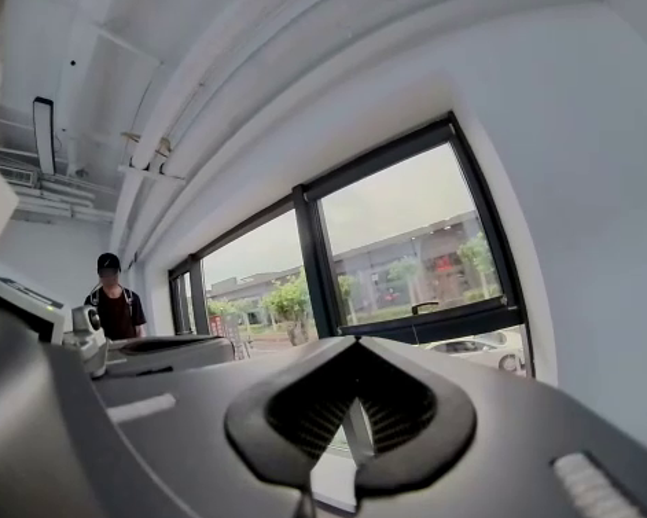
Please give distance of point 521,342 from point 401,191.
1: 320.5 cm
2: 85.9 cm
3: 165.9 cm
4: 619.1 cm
2: 85.9 cm
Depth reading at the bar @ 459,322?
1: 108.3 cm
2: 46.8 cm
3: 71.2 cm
3: 71.2 cm
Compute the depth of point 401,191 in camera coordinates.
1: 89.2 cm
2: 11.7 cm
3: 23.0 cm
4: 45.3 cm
1: 89.2 cm
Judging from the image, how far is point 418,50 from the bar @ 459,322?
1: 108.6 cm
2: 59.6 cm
1: 108.6 cm
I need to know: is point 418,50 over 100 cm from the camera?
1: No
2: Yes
1: No
